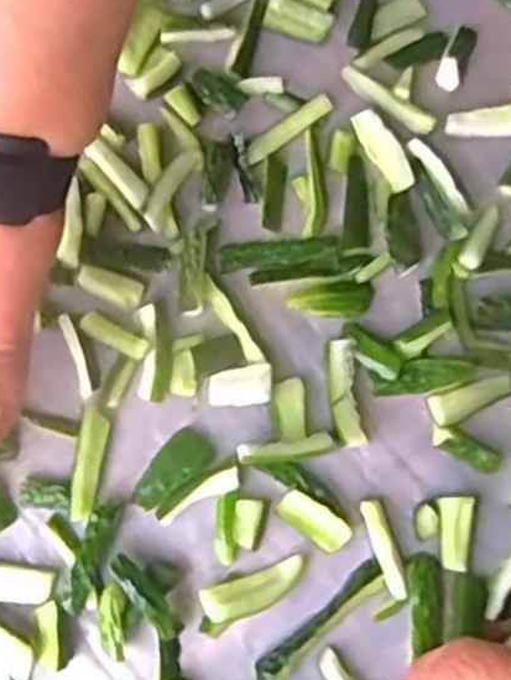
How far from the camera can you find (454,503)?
467 millimetres

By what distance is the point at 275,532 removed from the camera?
0.47 meters

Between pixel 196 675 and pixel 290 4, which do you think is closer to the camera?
pixel 196 675

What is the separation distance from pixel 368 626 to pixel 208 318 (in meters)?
0.17

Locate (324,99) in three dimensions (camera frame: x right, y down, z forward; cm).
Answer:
(3.8, -13.2, 49.6)

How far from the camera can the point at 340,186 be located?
1.625 feet

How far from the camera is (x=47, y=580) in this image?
44.7cm

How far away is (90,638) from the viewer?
0.45 m

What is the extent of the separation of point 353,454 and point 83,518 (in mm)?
139

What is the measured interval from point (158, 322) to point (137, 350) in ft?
0.06

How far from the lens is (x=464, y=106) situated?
0.51 m

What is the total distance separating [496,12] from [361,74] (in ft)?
0.29

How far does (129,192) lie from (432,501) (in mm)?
221

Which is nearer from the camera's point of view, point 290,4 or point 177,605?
point 177,605

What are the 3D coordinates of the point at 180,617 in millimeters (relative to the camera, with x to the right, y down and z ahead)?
(-38, 134, 453)

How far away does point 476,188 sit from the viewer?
1.649 ft

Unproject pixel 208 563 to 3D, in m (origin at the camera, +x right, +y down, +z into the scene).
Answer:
(-0.024, 0.110, 0.462)

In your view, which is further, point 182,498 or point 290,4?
point 290,4

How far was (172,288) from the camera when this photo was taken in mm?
483

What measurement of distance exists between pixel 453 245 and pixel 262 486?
16.2 cm

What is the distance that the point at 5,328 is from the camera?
36.4cm
